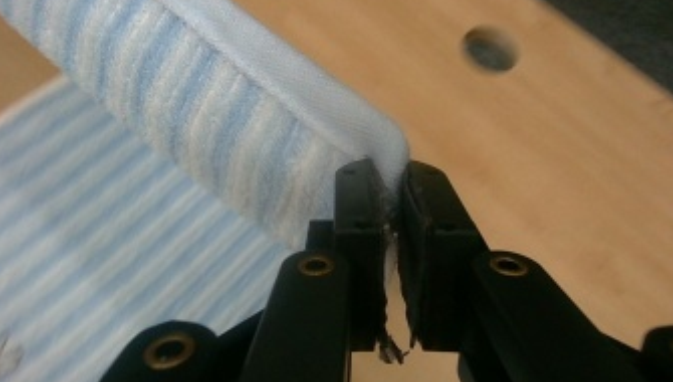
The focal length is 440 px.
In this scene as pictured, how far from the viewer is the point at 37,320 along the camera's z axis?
0.26 metres

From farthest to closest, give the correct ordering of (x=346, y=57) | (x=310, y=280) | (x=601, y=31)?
(x=601, y=31), (x=346, y=57), (x=310, y=280)

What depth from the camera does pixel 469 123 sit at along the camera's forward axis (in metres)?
0.35

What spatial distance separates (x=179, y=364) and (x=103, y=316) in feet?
0.80

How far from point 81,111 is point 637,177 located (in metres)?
0.43

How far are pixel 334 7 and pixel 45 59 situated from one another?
0.750 feet

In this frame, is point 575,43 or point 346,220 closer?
point 346,220

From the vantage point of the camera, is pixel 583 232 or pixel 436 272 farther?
pixel 583 232

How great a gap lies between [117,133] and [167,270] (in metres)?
0.11

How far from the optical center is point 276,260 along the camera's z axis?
0.29 metres

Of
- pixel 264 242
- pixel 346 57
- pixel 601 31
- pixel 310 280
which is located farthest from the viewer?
pixel 601 31

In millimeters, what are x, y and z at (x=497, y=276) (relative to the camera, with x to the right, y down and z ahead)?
(25, 13, 69)

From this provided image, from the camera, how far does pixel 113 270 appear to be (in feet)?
0.90

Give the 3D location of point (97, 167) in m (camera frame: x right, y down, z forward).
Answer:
(-0.161, -0.016, 0.296)

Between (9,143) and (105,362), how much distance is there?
0.16 m

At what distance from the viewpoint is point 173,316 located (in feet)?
0.88

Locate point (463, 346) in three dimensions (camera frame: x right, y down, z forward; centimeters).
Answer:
(2.3, 2.8, 8.0)

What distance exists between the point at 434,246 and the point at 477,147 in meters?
0.28

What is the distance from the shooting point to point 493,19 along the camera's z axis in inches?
15.44

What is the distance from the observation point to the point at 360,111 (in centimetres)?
11.5

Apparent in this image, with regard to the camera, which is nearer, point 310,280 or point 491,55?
point 310,280

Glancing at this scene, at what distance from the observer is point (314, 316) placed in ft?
0.20

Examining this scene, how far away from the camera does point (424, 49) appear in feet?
1.21
